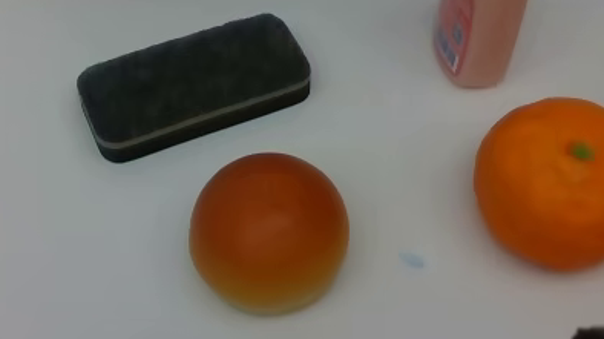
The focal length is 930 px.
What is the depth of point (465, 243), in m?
0.39
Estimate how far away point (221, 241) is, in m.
0.34
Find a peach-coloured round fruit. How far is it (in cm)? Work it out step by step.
Pixel: (269, 230)
Edges: (189, 233), (348, 233)
Apparent size = 348 - 189 = 159 px
Physical size: about 6.1 cm
Distance = focal length * physical size / apparent size = 930 * 6.1 / 159 = 35.7 cm
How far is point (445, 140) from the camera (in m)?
0.42
